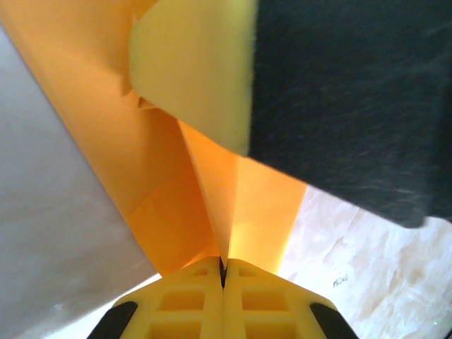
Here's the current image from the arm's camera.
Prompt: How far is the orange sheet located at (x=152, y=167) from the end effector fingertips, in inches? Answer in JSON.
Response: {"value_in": 1.7}

